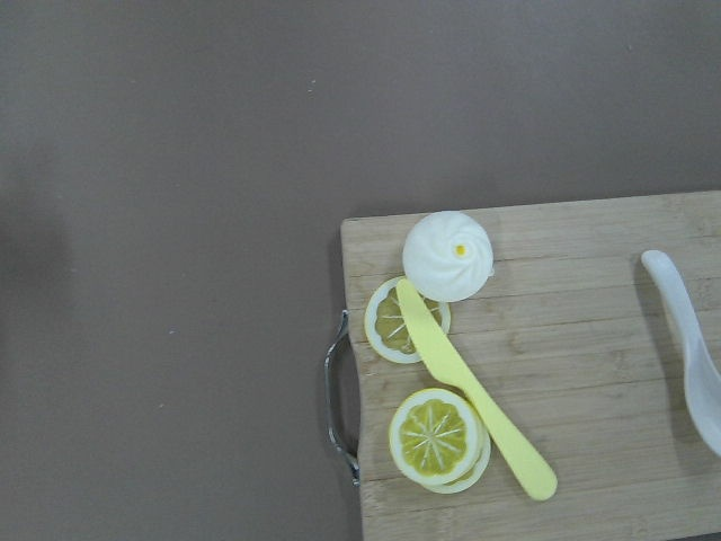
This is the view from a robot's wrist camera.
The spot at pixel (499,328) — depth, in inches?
14.4 in from the camera.
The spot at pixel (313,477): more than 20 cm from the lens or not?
Yes.
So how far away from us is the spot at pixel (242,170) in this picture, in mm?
The spot at pixel (242,170) sits about 375 mm away.
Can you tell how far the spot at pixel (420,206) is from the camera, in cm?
Its depth is about 38.3 cm.
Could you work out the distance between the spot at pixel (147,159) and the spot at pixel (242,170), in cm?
~6.7 cm
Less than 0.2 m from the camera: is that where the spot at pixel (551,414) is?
No.
